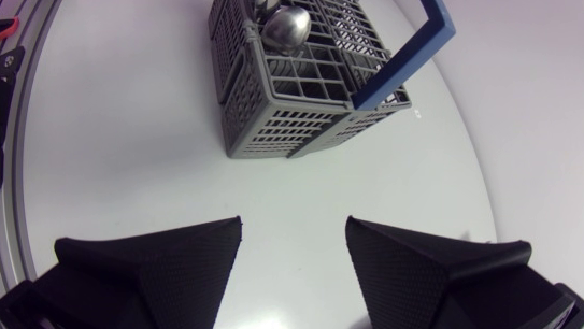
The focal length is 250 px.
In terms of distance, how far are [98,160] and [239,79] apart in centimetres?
15.6

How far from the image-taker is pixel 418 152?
0.395 m

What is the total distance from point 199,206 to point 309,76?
0.150 meters

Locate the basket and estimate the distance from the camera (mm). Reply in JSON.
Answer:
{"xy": [285, 97], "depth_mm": 140}

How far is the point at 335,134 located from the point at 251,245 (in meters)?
0.131

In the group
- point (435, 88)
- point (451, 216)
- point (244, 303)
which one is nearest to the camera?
point (244, 303)

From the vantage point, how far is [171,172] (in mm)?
210

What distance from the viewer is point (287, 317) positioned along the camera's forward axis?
0.214 m

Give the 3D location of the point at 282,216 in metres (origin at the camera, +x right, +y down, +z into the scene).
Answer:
(-0.010, 0.054, 0.248)

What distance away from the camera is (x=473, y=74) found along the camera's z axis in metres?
0.510

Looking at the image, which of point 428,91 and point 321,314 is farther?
point 428,91

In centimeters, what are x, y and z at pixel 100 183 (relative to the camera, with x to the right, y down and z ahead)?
(-17.6, 1.8, 17.4)

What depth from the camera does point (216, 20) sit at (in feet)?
0.772

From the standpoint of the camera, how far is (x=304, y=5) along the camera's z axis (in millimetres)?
188

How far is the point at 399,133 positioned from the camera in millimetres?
382

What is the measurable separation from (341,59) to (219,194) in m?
0.162

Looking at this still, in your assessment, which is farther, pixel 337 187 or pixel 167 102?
pixel 337 187

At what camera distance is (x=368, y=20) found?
0.738 feet
